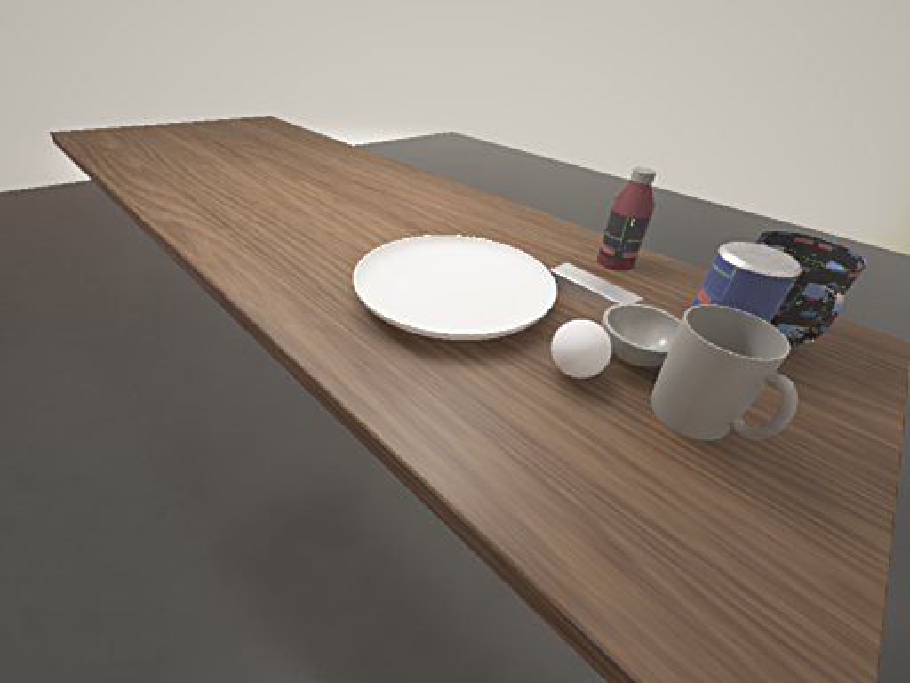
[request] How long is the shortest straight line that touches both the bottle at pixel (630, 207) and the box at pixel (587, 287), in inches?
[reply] 3.1
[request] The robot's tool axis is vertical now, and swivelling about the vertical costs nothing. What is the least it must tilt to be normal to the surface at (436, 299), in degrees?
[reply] 0
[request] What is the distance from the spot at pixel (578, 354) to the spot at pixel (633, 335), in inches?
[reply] 5.0
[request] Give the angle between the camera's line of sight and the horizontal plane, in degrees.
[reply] 37
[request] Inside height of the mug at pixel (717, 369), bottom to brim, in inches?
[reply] 3.6
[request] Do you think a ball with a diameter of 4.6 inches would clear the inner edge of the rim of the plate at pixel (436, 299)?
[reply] yes
